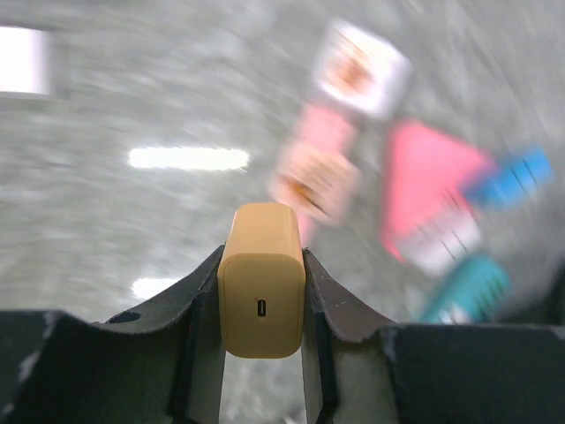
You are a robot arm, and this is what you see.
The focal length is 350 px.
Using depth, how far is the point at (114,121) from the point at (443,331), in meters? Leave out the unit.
0.378
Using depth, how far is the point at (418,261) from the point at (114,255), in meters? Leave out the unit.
0.302
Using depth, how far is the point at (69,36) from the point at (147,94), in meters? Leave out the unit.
0.091
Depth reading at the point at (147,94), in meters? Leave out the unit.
0.346
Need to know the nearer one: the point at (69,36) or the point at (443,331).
point at (443,331)
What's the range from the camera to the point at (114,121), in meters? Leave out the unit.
0.346
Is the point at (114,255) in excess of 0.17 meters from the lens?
yes
